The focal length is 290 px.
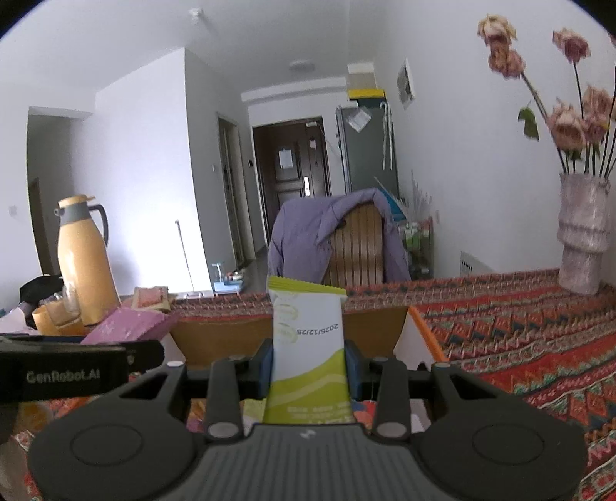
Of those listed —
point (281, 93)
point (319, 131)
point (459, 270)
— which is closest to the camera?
point (459, 270)

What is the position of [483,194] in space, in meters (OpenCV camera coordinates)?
(0.754, -0.362, 1.033)

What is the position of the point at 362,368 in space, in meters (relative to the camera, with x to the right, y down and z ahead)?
(0.020, 0.033, 0.101)

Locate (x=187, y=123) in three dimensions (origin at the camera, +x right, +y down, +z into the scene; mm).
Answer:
(-1177, -1503, 2304)

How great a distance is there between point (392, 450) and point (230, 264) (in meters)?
3.443

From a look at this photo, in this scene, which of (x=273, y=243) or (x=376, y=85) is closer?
(x=273, y=243)

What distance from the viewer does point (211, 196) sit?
113.83 inches

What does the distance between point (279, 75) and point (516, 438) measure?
438.9 centimetres

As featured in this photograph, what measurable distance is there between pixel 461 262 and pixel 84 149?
12.922 ft

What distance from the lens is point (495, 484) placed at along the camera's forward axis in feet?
0.109

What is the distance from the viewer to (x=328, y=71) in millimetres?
3260

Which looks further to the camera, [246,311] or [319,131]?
[319,131]

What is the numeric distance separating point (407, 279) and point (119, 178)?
9.905ft

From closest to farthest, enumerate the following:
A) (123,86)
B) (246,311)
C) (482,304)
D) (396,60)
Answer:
(482,304) < (246,311) < (396,60) < (123,86)

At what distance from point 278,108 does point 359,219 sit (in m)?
3.969

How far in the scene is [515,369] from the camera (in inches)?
10.28

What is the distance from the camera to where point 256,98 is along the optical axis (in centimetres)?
380.4

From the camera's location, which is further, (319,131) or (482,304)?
(319,131)

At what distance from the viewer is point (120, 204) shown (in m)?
2.574

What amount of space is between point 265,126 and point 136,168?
98.26 inches

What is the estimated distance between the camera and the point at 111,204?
8.446 ft

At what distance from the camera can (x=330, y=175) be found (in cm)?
441.8

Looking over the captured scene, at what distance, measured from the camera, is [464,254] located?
1.331m
